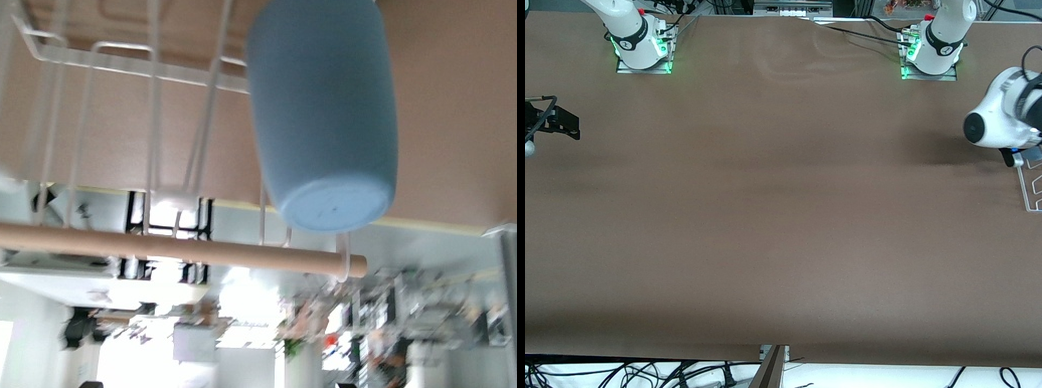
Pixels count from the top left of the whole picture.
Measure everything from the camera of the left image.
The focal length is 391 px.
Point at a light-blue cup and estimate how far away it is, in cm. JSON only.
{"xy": [324, 108], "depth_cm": 16.2}
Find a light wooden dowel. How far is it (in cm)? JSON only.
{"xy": [133, 247], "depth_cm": 21.0}
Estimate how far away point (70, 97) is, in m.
0.366
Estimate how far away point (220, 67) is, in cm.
32.0
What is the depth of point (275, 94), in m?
0.178
